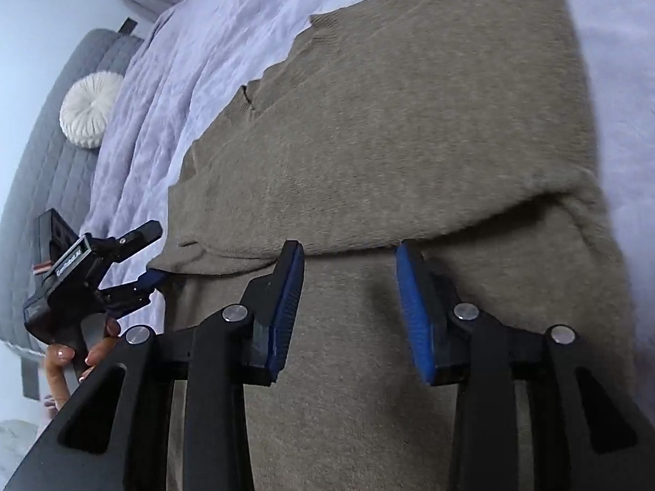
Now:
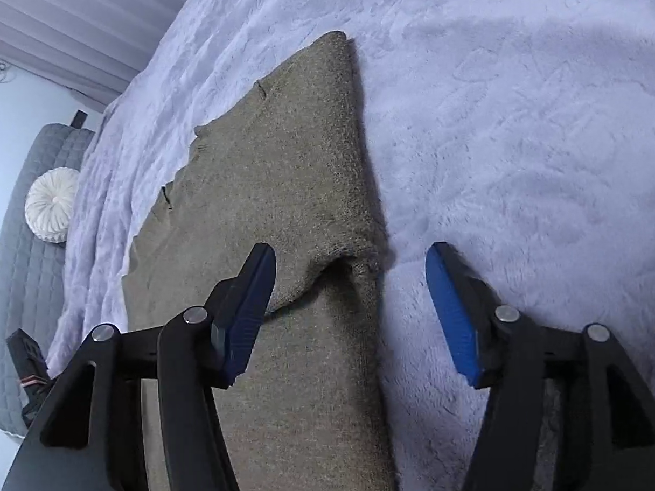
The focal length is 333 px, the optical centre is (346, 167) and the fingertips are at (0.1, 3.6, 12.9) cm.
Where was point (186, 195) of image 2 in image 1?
[285, 90]
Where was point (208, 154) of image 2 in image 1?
[329, 45]
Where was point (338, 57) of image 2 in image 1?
out of view
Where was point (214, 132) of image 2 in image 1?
[344, 20]
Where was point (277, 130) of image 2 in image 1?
[456, 21]
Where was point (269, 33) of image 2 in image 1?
out of view
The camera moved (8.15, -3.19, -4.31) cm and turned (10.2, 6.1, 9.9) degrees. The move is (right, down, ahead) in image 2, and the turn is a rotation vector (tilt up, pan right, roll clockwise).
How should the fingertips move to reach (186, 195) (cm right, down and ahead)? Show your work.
In image 1: (285, 90)
Lens distortion: too large to triangulate
Depth by eye ≈ 32.0 cm
Right of the camera ≈ -16.9 cm
Down from the camera ≈ 3.0 cm
From the fingertips = (right, down, depth) - fingertips = (-16.9, 3.0, 32.0) - (0.1, 3.6, 12.9) = (-17.0, -0.6, 19.1) cm
Between the fingers? no
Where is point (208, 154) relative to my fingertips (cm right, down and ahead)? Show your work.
In image 1: (329, 45)
Lens distortion: too large to triangulate
Depth by eye ≈ 29.8 cm
Right of the camera ≈ -13.2 cm
Down from the camera ≈ -1.3 cm
From the fingertips = (right, down, depth) - fingertips = (-13.2, -1.3, 29.8) - (0.1, 3.6, 12.9) = (-13.3, -4.9, 16.9) cm
Between the fingers? no
